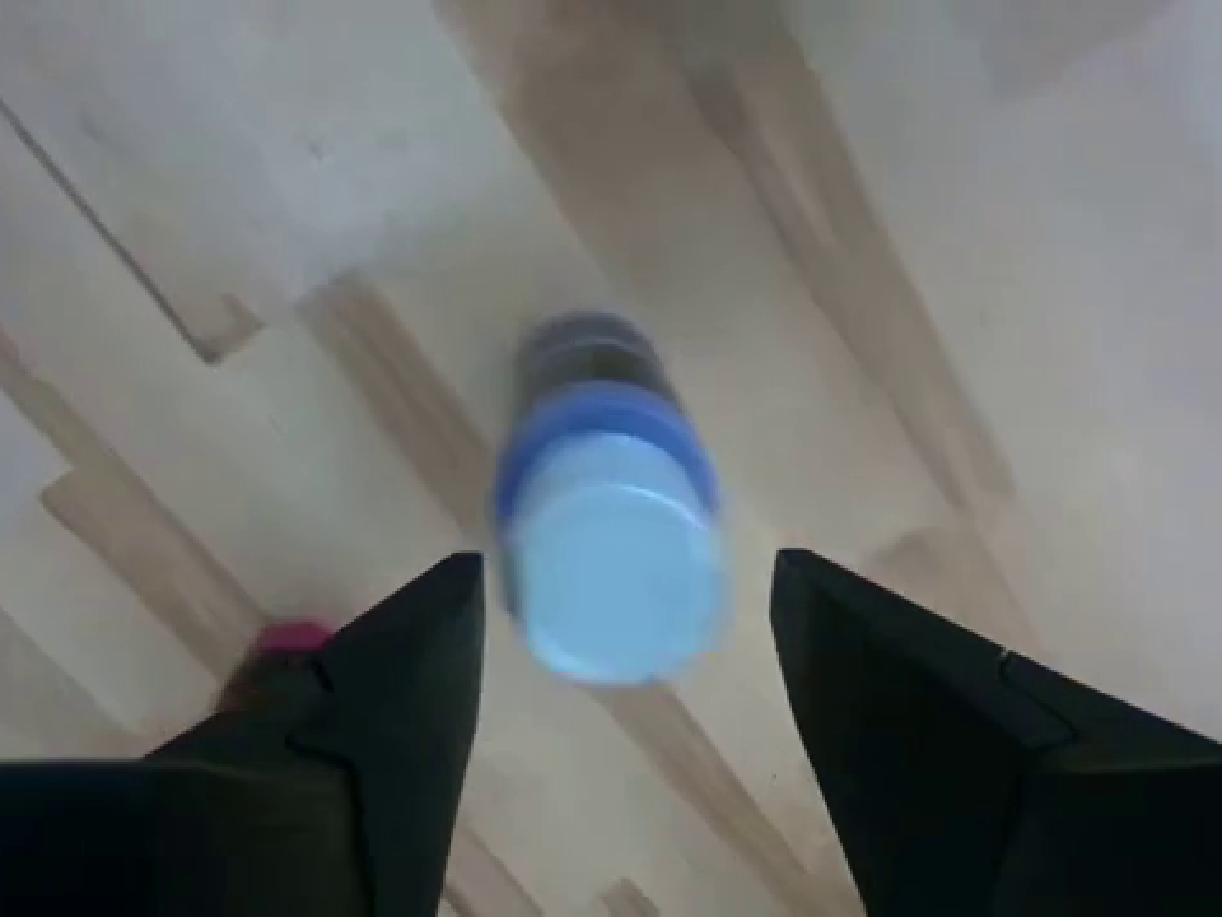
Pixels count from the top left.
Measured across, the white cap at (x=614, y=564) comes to 2.7 centimeters.
